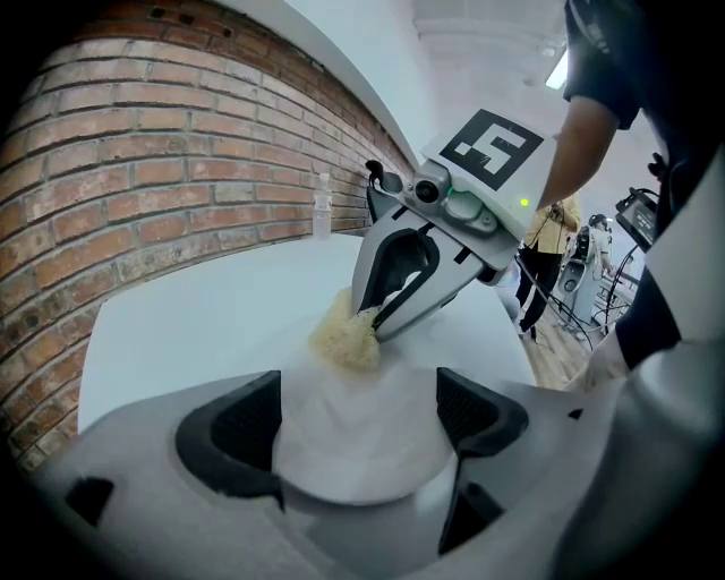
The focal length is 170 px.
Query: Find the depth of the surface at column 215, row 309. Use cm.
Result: Roughly 18.2 cm
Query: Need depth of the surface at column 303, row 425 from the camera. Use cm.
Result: Roughly 8.6 cm
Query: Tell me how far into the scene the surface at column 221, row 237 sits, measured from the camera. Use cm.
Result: Roughly 35.3 cm
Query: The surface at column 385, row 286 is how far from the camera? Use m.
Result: Roughly 0.161 m
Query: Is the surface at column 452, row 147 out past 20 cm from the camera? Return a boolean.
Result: False
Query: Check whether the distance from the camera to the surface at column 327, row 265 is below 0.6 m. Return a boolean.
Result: True
